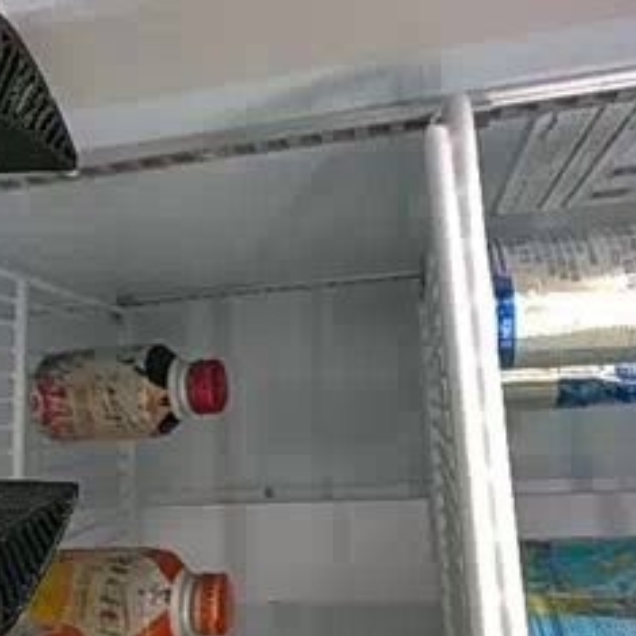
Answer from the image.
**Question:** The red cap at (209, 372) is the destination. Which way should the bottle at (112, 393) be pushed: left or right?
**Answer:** Right

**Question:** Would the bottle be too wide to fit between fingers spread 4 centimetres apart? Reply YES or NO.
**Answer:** YES

